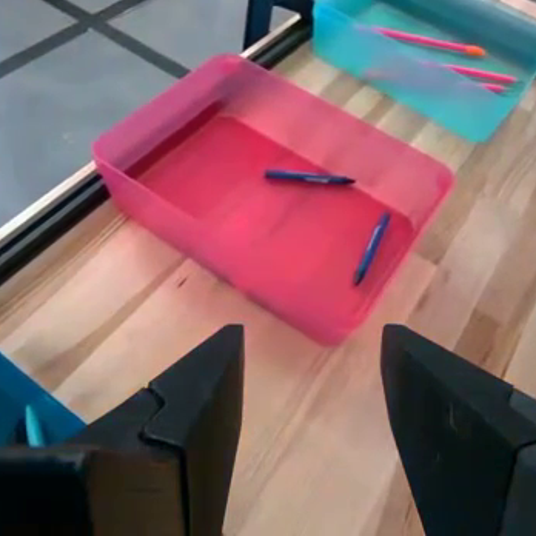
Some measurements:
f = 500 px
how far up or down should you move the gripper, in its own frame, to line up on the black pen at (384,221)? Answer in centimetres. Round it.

7 down

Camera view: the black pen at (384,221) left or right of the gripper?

right

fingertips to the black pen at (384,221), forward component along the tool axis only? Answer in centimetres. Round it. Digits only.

36

